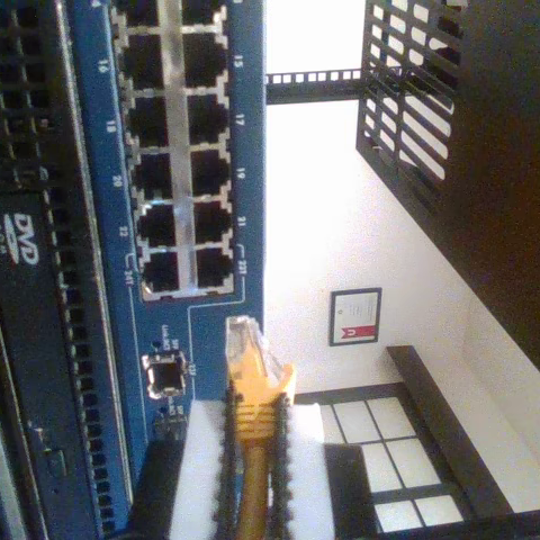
Measured across, the framed notice at pixel (356, 316) comes to 262 mm.
The framed notice at pixel (356, 316) and the port block at pixel (173, 147) differ in depth, and the closer of them is the port block.
Looking through the camera, the single small square port at pixel (165, 375) is about 202 mm away.
